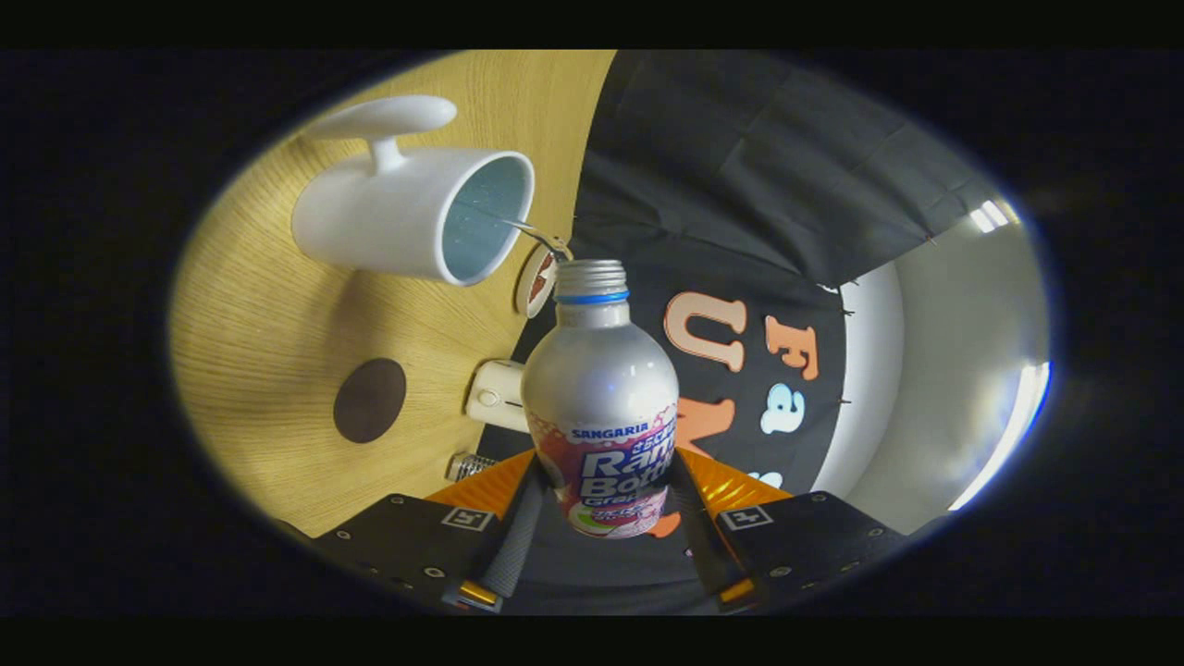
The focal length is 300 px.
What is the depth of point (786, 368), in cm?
84.6
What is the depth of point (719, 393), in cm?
80.8
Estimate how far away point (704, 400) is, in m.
0.800
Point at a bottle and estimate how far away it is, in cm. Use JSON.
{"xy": [598, 376], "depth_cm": 9.7}
